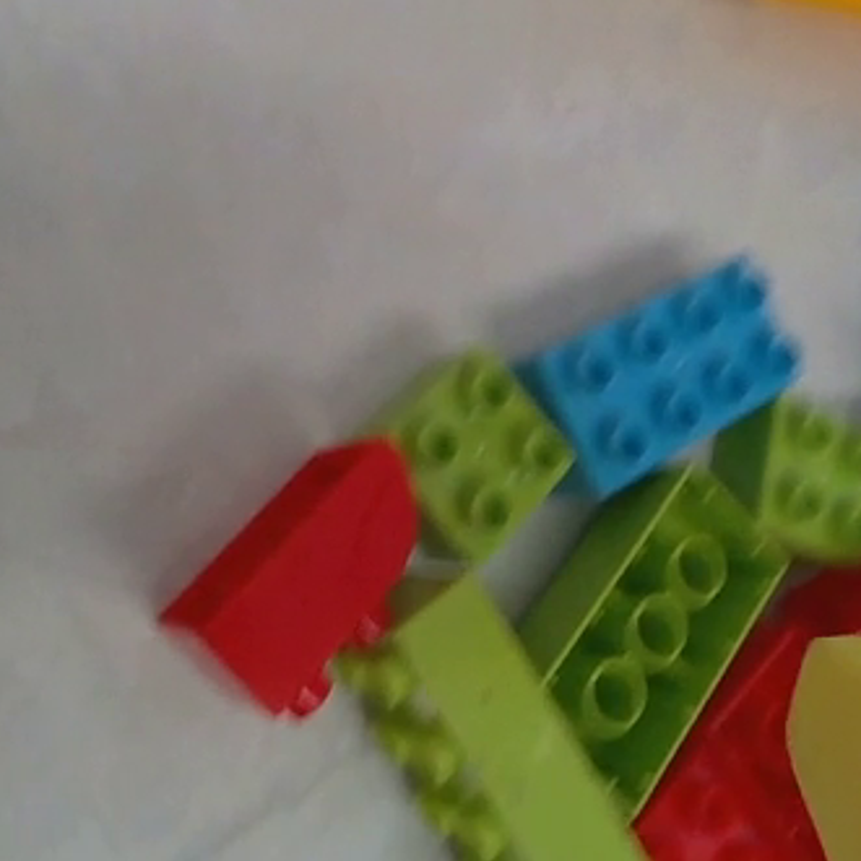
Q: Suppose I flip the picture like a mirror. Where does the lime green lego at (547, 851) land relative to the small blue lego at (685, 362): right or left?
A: right
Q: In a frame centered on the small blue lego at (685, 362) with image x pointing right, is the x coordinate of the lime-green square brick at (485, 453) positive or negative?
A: negative
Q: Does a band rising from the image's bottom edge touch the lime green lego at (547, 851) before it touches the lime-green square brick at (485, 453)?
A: yes
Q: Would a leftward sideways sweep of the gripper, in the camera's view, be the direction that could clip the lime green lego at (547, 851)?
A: no
